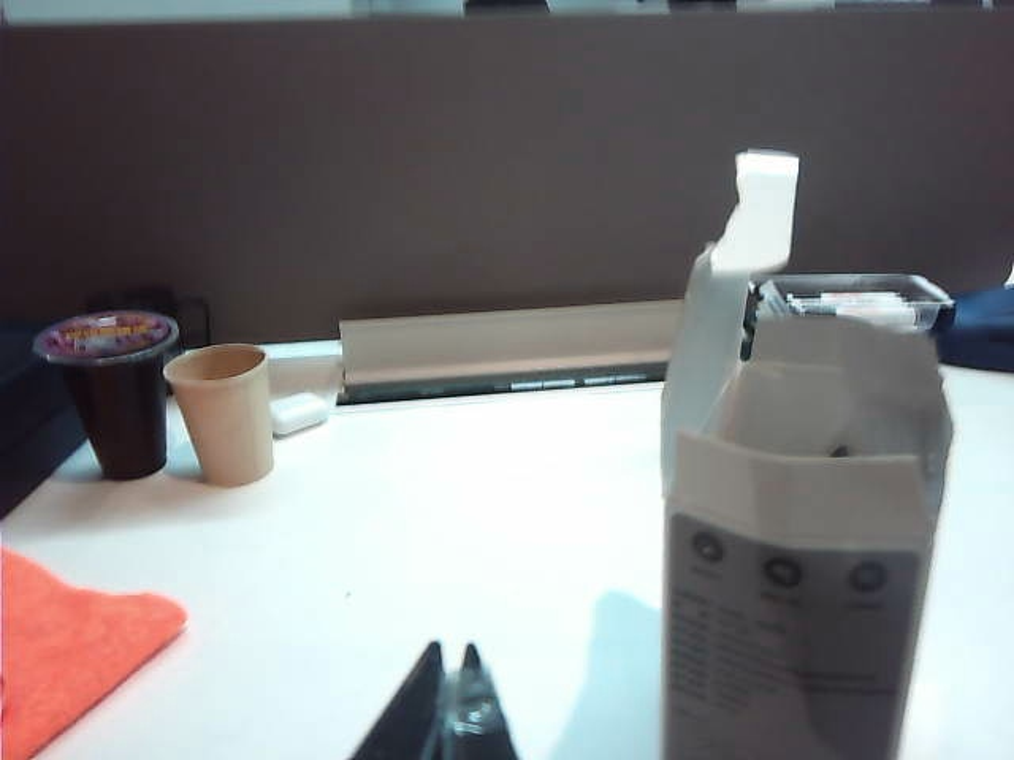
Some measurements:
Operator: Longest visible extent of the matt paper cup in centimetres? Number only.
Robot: 11
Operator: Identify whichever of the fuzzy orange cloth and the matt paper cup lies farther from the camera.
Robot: matt paper cup
